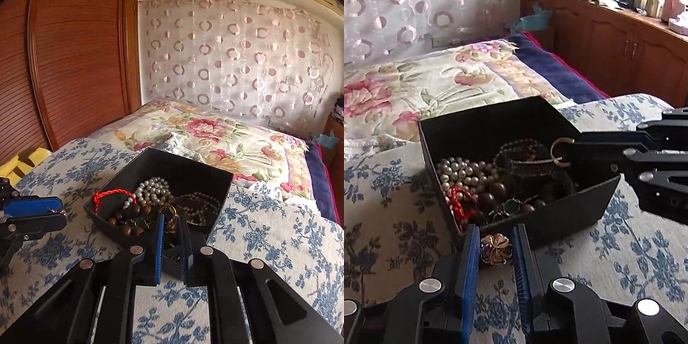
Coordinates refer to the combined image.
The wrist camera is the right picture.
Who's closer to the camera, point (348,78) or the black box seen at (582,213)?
The black box seen at (582,213) sits closer.

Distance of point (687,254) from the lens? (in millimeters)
214 mm, roughly.

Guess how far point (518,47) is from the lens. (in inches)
Looks like 51.0 in.

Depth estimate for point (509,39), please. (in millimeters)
It's about 1365 mm away.

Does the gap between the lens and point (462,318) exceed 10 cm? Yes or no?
no

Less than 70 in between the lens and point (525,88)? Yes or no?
yes

